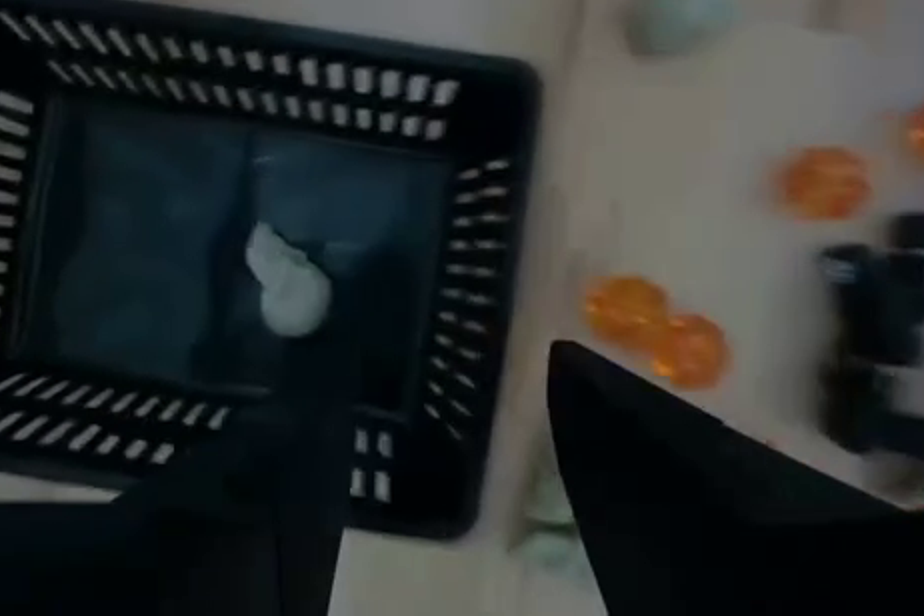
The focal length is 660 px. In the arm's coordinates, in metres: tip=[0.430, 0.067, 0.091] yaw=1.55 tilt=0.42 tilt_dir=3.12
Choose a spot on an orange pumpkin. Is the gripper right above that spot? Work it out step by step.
Orange pumpkin: at (825, 177)
Going straight down, the gripper lands at: (423, 337)
Gap right in the image ~ 0.122 m
Gap up in the image ~ 0.050 m
Image right, in the arm's axes = (cos(yaw), sin(yaw)) = (cos(1.55), sin(1.55)) = (0.021, 1.000)
Image up, in the arm's axes = (-sin(yaw), cos(yaw)) = (-1.000, 0.021)
Move = gap right * image right + gap up * image up = 0.122 * (0.021, 1.000) + 0.050 * (-1.000, 0.021) = (-0.047, 0.123) m
New position = tip + move = (0.430, 0.067) + (-0.047, 0.123) = (0.383, 0.190) m
Length of the move = sqrt((-0.047)**2 + 0.123**2) = 0.132 m
Lined up (within 0.02 m)? 0.132 >= 0.02, so no
